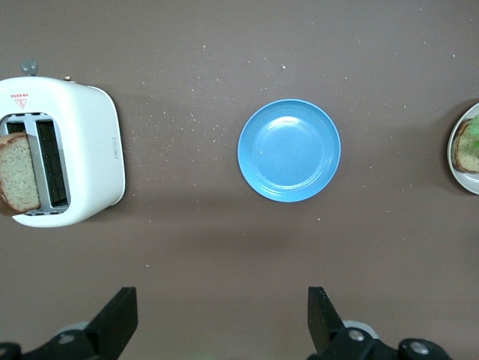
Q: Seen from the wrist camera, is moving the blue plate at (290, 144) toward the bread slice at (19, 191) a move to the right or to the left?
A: Left.
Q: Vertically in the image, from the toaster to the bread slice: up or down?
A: Down.
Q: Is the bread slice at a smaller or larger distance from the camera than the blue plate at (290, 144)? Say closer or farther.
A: Closer.
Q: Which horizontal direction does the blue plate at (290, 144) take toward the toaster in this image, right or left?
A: Left.
